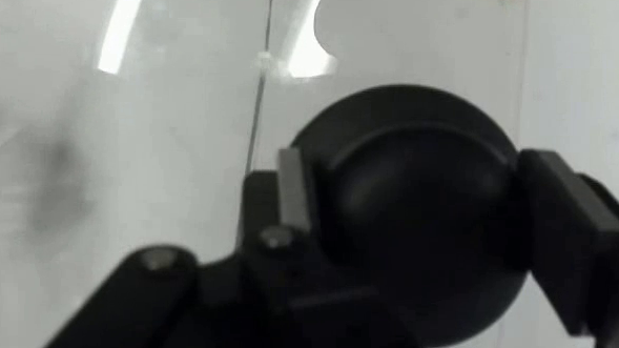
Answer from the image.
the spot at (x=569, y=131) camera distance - 435 millimeters
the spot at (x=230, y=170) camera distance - 390 millimeters
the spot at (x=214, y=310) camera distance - 117 millimeters
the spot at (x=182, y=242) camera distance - 387 millimeters
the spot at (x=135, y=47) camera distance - 375 millimeters
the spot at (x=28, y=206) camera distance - 372 millimeters
